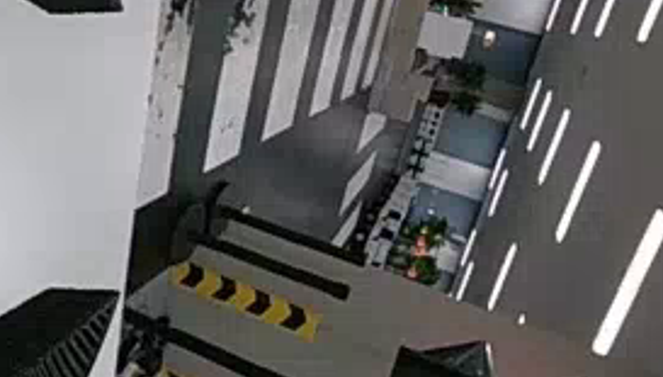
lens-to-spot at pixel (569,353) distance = 2.92 m.
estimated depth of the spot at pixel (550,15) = 13.99 m.
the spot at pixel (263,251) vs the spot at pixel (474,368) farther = The spot at pixel (263,251).
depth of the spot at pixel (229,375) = 2.78 m.
